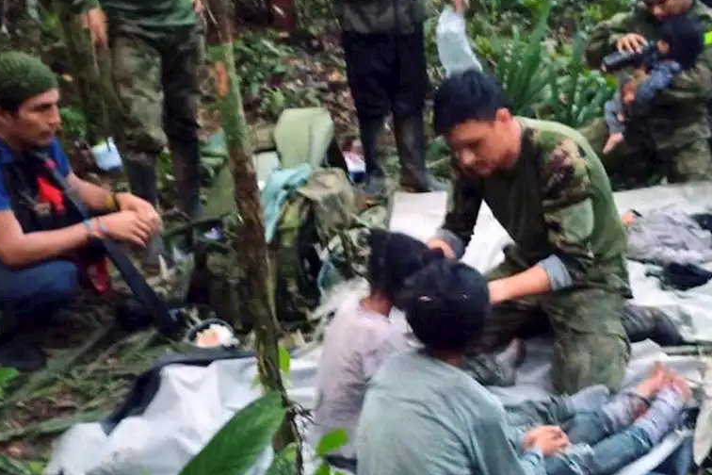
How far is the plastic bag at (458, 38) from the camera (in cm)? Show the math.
Endpoints: (446, 6), (469, 70)
Real size: about 37.3 cm
Size in pixels = sqrt((469 - 446)^2 + (70 - 6)^2) = 68 px
Focal length: about 970 px
Depth = focal length * real size / size in pixels = 970 * 37.3 / 68 = 532.1 cm
